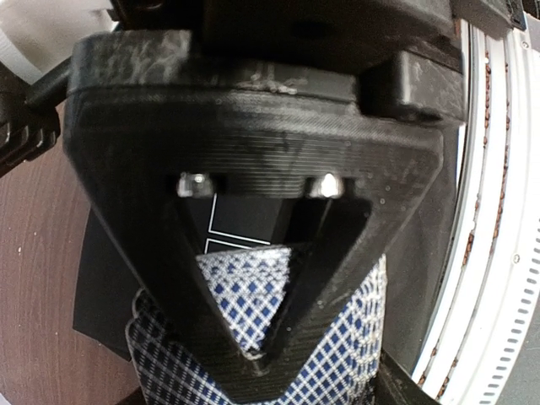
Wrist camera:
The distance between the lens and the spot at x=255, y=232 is 25.7 cm.
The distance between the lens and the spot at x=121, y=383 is 26.8 cm.
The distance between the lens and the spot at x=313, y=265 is 6.1 cm.
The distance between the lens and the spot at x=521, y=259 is 21.8 cm.
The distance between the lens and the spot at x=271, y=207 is 25.7 cm.
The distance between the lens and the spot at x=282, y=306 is 6.5 cm.
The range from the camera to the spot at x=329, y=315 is 6.0 cm.
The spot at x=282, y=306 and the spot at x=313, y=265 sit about 1.3 cm from each other.
